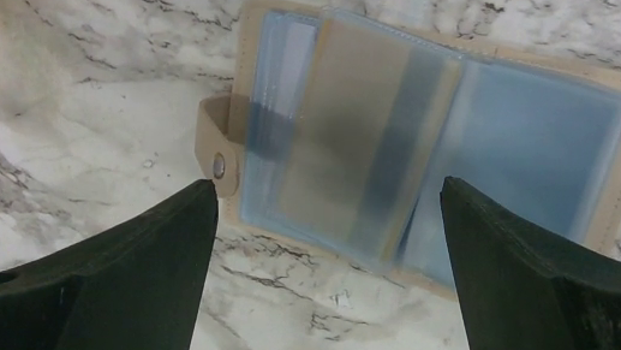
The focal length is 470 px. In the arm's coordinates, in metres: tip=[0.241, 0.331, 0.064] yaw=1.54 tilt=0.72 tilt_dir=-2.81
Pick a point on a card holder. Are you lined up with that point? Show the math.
Card holder: pixel (347, 119)
Spot straight below the gripper: (360, 158)
Gap right in the picture ≈ -0.005 m
Gap up in the picture ≈ 0.015 m
Picture right, in the arm's axes = (cos(yaw), sin(yaw)) = (cos(1.54), sin(1.54)) = (0.031, 1.000)
Picture up, in the arm's axes = (-sin(yaw), cos(yaw)) = (-1.000, 0.031)
Move = gap right × picture right + gap up × picture up = -0.005 × (0.031, 1.000) + 0.015 × (-1.000, 0.031) = (-0.015, -0.005) m
Goal = tip + move = (0.241, 0.331) + (-0.015, -0.005) = (0.226, 0.326) m
Distance to move = √((-0.015)² + (-0.005)²) = 0.016 m
Lined up (within 0.02 m)? 0.016 < 0.02, so yes
